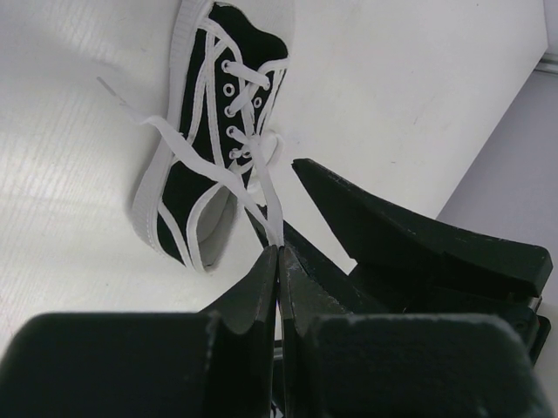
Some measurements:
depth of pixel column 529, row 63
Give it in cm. 63.9 cm
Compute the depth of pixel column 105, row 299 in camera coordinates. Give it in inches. 13.0 in
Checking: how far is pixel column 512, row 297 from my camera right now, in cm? 14.4 cm
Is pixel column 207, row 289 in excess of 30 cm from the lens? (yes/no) Yes
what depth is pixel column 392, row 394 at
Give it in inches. 1.1 in
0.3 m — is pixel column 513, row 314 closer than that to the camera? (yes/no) Yes
